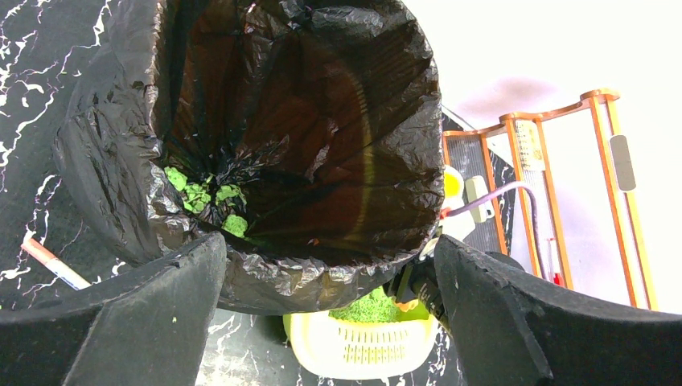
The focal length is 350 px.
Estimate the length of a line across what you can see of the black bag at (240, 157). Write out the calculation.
Real size: about 28.3 cm
Opposite edges: (55, 157), (441, 157)
Apparent size = 441 - 55 = 386 px
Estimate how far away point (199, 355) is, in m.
0.121
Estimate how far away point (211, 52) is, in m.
0.338
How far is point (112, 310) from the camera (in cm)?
7.3
